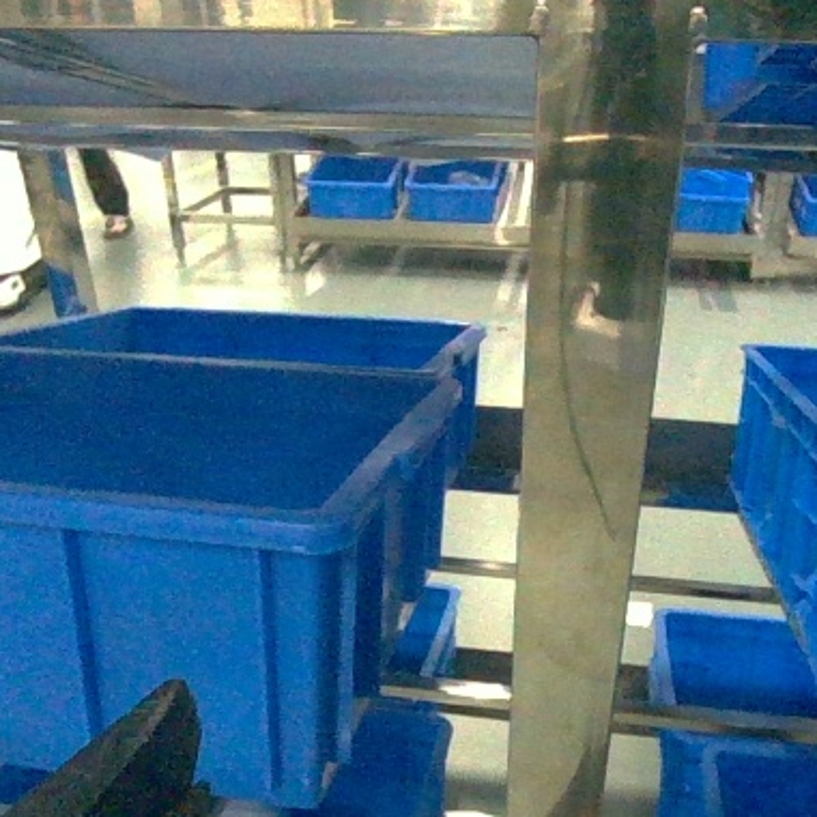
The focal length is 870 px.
Input: How far back from the lens is the blue box at (41, 536)? [centimetres] Use a full sentence.
Output: The blue box at (41, 536) has a depth from the camera of 41.7 cm.
Input: How far left or right of the fingertips is the blue box at (41, 536)? [centimetres] Use a full sentence.
Output: The TCP must translate sideways to align with the blue box at (41, 536), by 21.9 cm to the left.
